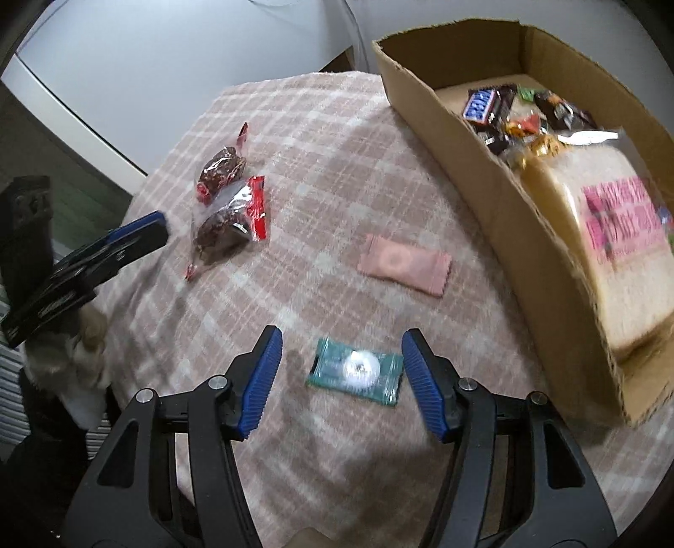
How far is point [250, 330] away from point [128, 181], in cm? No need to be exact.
Around 36 centimeters, point to point.
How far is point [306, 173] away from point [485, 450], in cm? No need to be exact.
Around 19 centimeters, point to point.
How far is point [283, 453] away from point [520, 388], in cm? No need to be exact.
Around 13 centimeters, point to point.
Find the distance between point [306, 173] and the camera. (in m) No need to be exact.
It's roughly 0.19 meters from the lens.
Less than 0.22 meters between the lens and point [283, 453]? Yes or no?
Yes.
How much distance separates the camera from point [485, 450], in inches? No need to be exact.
The camera is 2 inches from point [485, 450].
